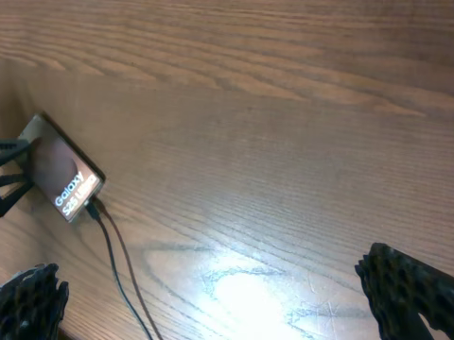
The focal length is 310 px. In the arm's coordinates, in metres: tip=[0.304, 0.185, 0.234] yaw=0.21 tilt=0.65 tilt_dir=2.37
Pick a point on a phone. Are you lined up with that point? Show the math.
Phone: at (67, 176)
Where the gripper would land, going straight down: (290, 224)
Gap right in the image: about -0.300 m
Gap up in the image: about 0.056 m
Image right, in the arm's axes = (cos(yaw), sin(yaw)) = (cos(0.21), sin(0.21)) = (0.978, 0.208)
Image up, in the arm's axes = (-sin(yaw), cos(yaw)) = (-0.208, 0.978)
Move = gap right * image right + gap up * image up = -0.300 * (0.978, 0.208) + 0.056 * (-0.208, 0.978) = (-0.305, -0.008) m
Goal = tip + move = (0.304, 0.185) + (-0.305, -0.008) = (-0.001, 0.177) m
Distance to move = sqrt((-0.305)^2 + (-0.008)^2) = 0.305 m
Lined up (within 0.02 m)? 0.305 >= 0.02, so no
